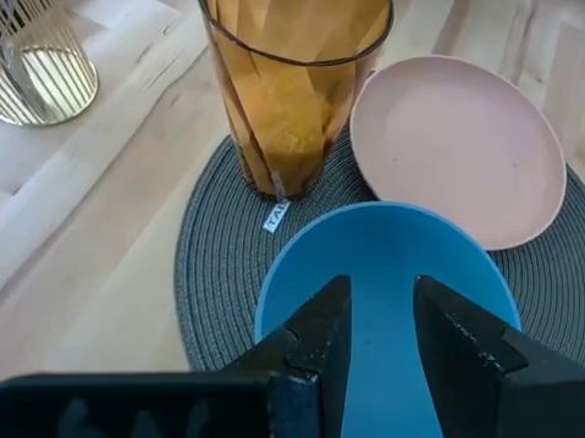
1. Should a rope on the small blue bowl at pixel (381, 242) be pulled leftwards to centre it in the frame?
yes
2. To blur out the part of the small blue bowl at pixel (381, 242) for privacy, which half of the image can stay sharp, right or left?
left
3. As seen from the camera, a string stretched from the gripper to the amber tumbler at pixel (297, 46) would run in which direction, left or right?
left
